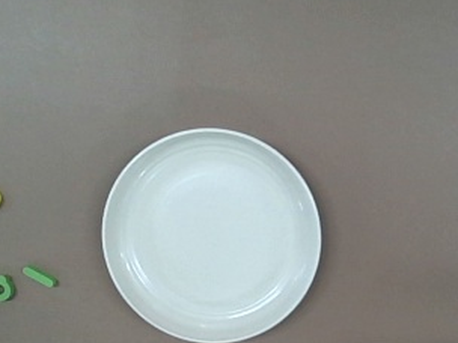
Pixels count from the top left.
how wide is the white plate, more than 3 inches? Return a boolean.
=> true
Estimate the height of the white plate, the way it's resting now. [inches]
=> 0.8
